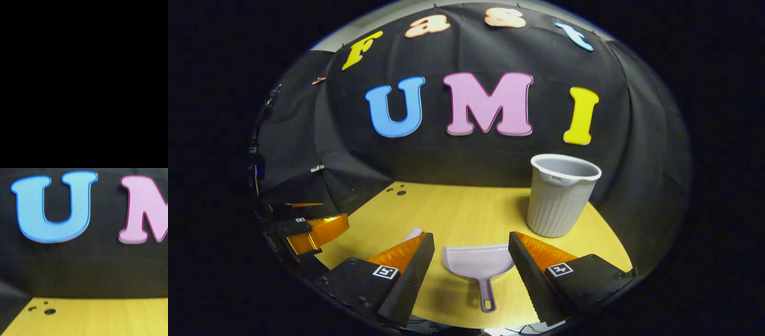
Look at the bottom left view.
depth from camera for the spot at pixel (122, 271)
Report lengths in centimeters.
67.8 cm.
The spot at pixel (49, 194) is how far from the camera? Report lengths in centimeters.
59.7 cm.
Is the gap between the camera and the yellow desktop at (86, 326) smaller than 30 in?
Yes.
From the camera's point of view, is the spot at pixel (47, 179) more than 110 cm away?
No.
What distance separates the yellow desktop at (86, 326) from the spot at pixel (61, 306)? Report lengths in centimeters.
20.7 cm.
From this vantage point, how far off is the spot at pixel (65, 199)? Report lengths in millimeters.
599 mm.
